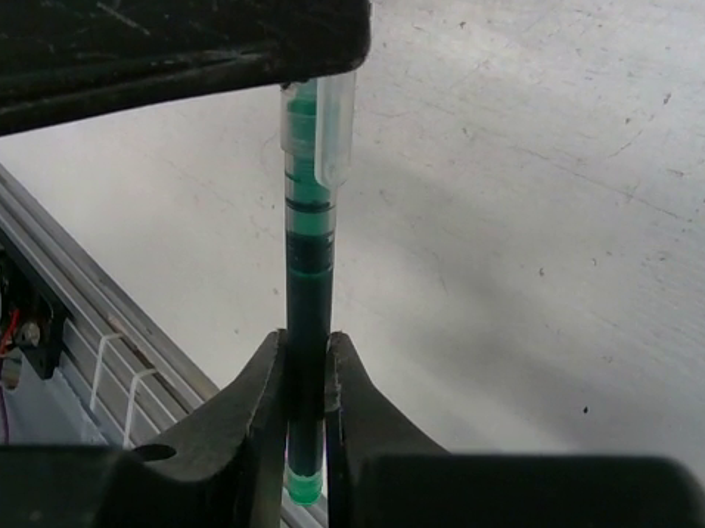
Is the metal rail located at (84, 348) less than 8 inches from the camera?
Nope.
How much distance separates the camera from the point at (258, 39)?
Around 3.0 inches.
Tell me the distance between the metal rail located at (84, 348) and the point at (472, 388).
Around 12.6 inches.
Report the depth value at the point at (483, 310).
Around 7.7 inches.
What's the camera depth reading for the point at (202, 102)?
Around 11.6 inches.
